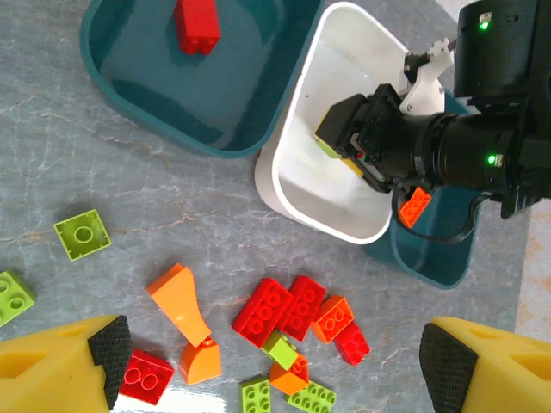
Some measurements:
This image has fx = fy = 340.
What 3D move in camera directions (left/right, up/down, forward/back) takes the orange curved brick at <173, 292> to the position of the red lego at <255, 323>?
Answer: 6.8 cm to the right, 4.5 cm down and 5.4 cm forward
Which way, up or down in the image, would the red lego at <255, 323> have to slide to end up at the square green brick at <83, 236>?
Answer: up
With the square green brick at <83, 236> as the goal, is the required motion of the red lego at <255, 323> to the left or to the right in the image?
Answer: left
